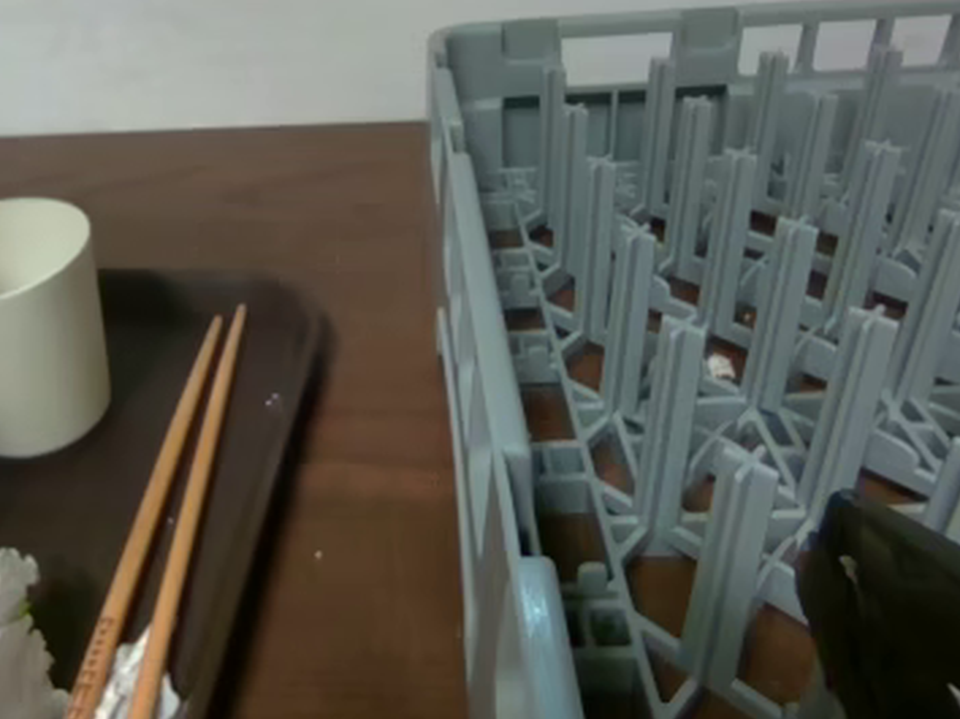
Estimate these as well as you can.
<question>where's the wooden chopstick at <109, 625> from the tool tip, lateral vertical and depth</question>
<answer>left by 3.1 inches, down by 5.8 inches, forward by 5.0 inches</answer>
